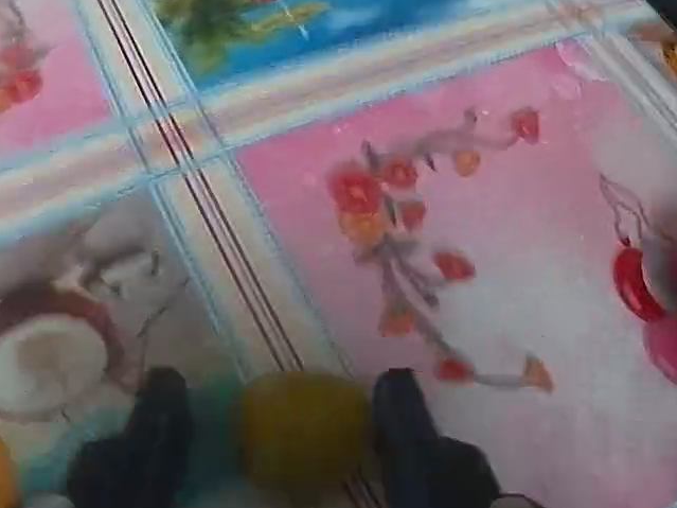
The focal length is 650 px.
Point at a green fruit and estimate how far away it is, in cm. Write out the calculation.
Pixel: (301, 419)
Opposite edges: (241, 438), (368, 438)
Size in the image = 368 − 241 = 127 px
Real size ≈ 2.2 cm
Distance from the camera = focal length × real size ÷ size in the image = 650 × 2.2 ÷ 127 = 11.3 cm
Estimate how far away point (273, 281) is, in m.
0.141
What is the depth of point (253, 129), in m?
0.162
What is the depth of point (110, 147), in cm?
15.6
